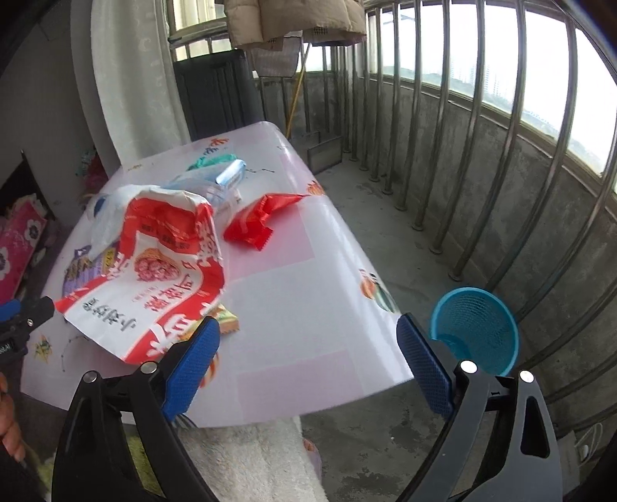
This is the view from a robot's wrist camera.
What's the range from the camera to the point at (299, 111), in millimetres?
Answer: 1503 millimetres.
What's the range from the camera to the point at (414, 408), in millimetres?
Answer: 493 millimetres.
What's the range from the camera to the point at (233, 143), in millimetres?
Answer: 552 millimetres.
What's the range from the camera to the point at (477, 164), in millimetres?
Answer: 628 millimetres.
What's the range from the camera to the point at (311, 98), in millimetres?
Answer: 1462 millimetres.
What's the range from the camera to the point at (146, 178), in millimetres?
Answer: 488 millimetres.
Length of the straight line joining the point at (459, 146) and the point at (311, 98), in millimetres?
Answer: It's about 1191 millimetres.
